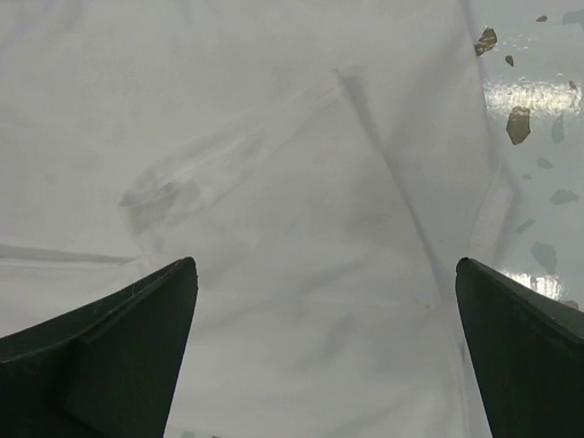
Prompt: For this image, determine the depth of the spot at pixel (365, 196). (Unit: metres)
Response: 0.258

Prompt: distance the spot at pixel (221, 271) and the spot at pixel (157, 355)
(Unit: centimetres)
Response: 16.8

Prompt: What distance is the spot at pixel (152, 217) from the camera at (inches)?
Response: 11.5

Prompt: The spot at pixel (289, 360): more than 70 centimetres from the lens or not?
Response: no

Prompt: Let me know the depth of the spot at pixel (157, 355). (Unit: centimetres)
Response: 11.9

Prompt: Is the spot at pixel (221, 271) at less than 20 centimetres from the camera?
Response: no

